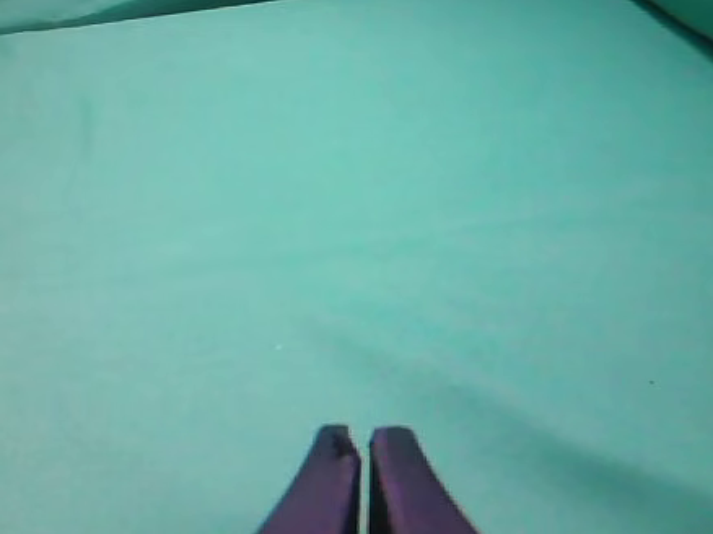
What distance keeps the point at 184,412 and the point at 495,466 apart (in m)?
0.124

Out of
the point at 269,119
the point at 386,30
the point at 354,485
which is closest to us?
the point at 354,485

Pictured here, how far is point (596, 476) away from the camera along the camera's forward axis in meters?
0.272

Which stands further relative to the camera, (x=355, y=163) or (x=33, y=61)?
(x=33, y=61)

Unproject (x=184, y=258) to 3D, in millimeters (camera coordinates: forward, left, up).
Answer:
(401, 86, 5)

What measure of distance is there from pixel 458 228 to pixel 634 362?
0.113 metres

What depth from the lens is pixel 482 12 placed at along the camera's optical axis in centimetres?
58.7

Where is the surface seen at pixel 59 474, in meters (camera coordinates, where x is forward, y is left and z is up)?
(0.305, 0.111, -0.078)

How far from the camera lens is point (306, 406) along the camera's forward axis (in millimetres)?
314

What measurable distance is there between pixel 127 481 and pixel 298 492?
0.227 metres

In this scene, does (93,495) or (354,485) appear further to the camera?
(93,495)

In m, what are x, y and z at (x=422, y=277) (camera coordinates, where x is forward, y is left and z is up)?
(0.364, -0.030, -0.005)

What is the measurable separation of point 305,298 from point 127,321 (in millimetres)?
82

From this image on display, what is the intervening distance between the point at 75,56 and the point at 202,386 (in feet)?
1.318

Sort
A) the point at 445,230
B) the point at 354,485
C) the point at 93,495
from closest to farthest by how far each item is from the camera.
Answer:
the point at 354,485, the point at 93,495, the point at 445,230

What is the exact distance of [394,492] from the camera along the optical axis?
0.091 metres

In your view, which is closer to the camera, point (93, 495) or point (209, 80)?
point (93, 495)

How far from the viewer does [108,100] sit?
1.835 ft

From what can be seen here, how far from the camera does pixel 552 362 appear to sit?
31.4 cm

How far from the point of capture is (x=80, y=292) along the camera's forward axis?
390mm

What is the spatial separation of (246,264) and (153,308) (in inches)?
1.90

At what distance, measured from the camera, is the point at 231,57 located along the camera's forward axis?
588 mm

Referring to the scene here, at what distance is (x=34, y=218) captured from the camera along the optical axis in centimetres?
44.8
